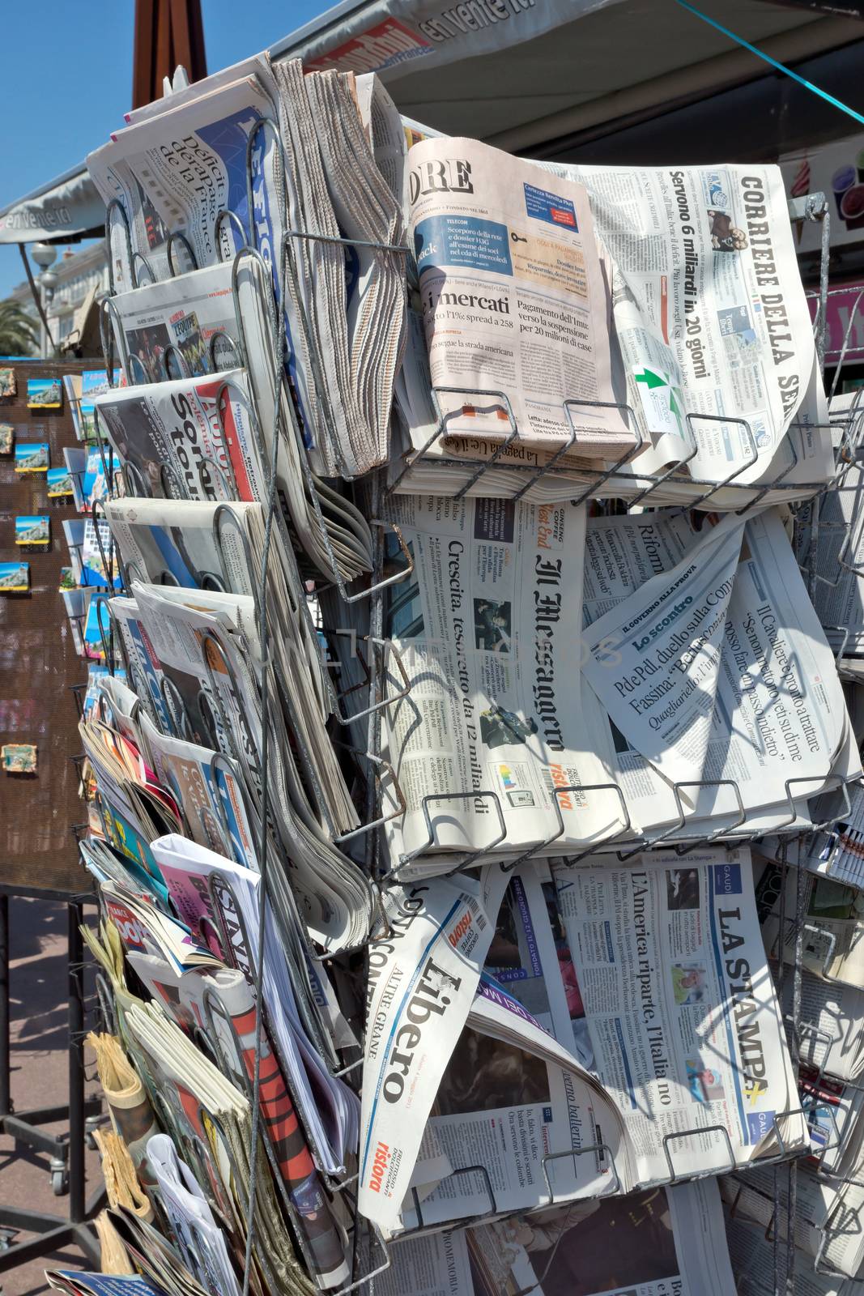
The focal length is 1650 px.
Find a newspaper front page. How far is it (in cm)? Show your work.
Location: (472, 1072)
Endpoints: (433, 880), (500, 1212)
Apparent size = √((500 − 433)² + (1212 − 880)²) = 339 px
Actual size ≈ 33.2 cm
Distance = focal length × actual size ÷ apparent size = 1650 × 33.2 ÷ 339 = 161.6 cm
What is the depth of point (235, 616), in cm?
145.7
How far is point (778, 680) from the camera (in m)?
1.745
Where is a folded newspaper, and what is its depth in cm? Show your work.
Location: (608, 1019)
Endpoints: (363, 1097), (767, 980)
Apparent size = √((767 − 363)² + (1097 − 980)²) = 421 px
Actual size ≈ 43.0 cm
Distance = focal length × actual size ÷ apparent size = 1650 × 43.0 ÷ 421 = 168.5 cm
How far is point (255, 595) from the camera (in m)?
1.457
